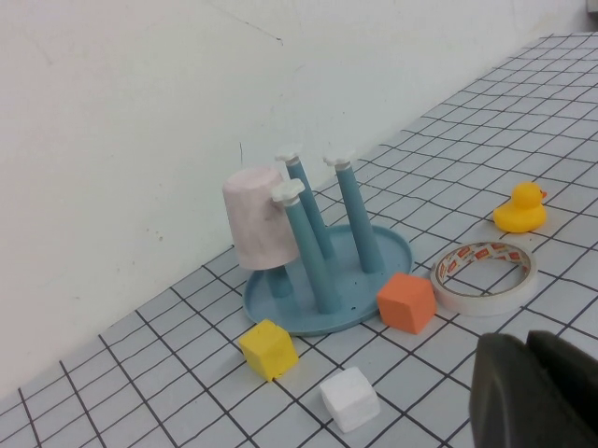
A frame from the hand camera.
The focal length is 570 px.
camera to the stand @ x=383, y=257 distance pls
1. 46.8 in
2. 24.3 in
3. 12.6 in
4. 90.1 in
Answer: 2. 24.3 in
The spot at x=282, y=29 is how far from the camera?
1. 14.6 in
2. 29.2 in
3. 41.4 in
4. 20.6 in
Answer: 2. 29.2 in
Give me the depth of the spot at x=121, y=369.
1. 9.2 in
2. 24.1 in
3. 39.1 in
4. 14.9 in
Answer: 2. 24.1 in
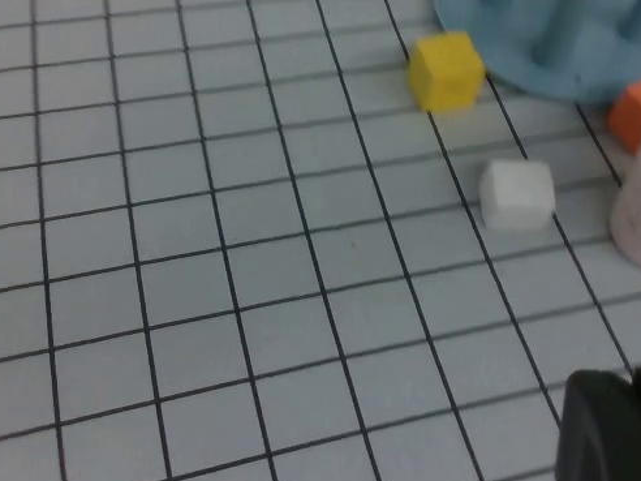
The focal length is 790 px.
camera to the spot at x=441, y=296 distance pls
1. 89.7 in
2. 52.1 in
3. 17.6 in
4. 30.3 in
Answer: 3. 17.6 in
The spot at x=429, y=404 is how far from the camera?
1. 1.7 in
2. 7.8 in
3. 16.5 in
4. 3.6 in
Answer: 3. 16.5 in
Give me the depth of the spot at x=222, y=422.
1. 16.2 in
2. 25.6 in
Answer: 1. 16.2 in
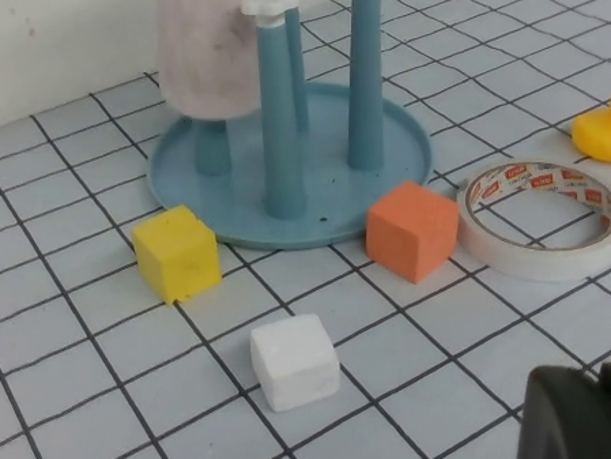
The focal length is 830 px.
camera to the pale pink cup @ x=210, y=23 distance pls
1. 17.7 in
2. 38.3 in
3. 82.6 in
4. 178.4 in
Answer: 1. 17.7 in
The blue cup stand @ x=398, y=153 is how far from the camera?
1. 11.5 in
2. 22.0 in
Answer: 2. 22.0 in
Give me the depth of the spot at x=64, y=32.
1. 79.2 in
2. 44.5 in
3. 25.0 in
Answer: 3. 25.0 in
